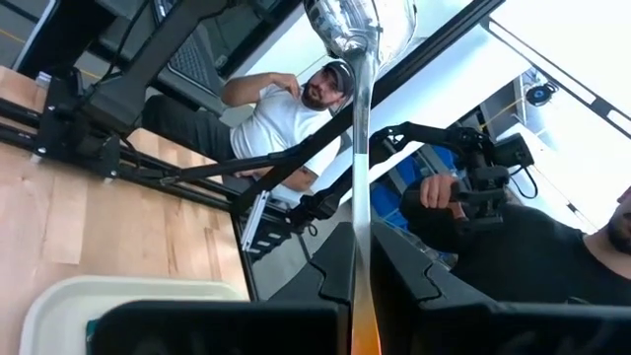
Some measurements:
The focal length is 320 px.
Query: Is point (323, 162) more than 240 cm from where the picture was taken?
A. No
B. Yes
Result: A
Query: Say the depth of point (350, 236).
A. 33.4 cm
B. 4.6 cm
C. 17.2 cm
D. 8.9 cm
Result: D
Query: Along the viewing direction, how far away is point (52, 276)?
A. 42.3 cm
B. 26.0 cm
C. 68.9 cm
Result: A
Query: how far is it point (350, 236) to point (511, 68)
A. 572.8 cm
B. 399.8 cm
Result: B
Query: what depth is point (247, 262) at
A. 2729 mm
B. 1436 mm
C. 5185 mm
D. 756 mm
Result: D
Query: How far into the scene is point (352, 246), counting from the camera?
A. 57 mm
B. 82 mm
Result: B
